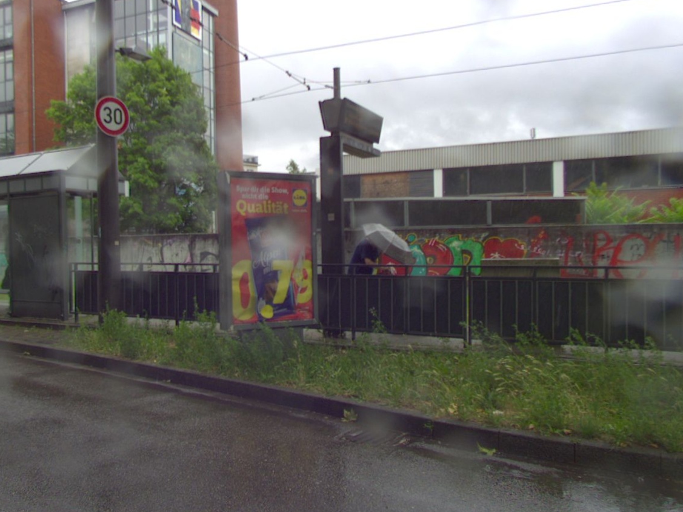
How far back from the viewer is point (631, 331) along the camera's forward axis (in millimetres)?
6990

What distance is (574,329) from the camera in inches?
281

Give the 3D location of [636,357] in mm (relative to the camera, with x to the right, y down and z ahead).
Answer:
(2813, 952, 6461)

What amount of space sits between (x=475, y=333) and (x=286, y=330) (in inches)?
86.8

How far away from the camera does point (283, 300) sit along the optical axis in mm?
7427

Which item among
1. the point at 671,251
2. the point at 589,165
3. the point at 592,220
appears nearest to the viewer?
the point at 671,251

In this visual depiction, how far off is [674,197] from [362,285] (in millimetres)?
17480

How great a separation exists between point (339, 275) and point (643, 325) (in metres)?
3.35

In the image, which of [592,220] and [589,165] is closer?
[592,220]

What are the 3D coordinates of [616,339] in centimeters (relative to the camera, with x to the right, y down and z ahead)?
(288, 86, 706)

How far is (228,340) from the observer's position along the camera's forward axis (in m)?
8.06

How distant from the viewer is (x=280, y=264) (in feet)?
24.4

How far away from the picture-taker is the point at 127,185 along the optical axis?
37.4 feet

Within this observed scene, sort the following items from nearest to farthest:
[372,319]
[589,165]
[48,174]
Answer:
[372,319], [48,174], [589,165]

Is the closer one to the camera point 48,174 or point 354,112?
point 354,112

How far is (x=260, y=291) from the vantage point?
23.6 feet

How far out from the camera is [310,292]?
764cm

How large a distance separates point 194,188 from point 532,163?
71.7 ft

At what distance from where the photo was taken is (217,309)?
8.69 m

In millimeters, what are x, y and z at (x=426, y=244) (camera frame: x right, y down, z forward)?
(2268, -311, 17358)

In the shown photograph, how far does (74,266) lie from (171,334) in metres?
3.35

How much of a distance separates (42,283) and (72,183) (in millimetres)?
1820

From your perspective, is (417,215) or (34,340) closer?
(34,340)
